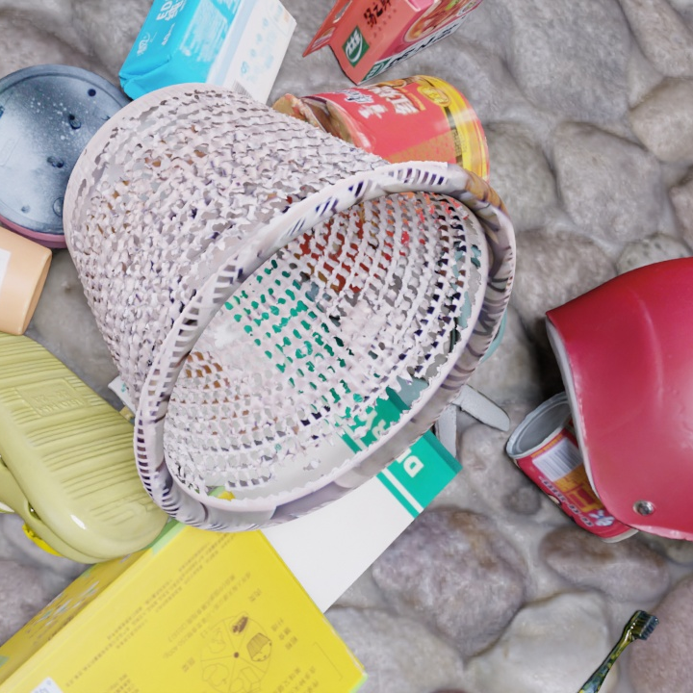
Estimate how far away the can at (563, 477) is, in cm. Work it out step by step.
Endpoints: (541, 403), (612, 542)
Actual span ≈ 11.2 cm
Span in pixels = sqrt((612 - 541)^2 + (542 - 403)^2) = 156 px
Focal length ≈ 880 px
Distance from the camera = focal length * actual span / span in pixels = 880 * 11.2 / 156 = 63.2 cm
